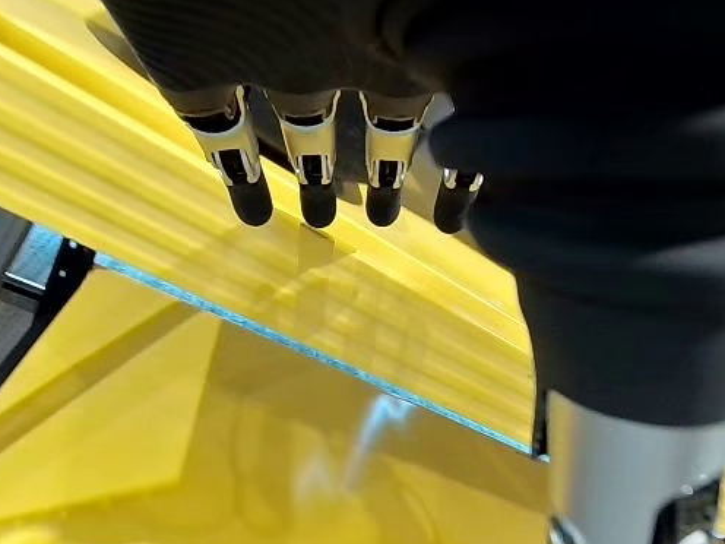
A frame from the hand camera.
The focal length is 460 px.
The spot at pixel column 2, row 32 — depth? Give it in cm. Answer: 13.6 centimetres
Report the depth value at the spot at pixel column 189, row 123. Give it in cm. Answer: 11.0 centimetres
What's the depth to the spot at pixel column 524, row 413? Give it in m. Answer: 0.213 metres
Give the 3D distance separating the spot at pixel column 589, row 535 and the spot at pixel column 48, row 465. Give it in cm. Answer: 42.2 centimetres
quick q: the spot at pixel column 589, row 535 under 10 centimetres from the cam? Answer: yes
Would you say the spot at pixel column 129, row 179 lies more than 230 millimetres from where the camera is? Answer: no
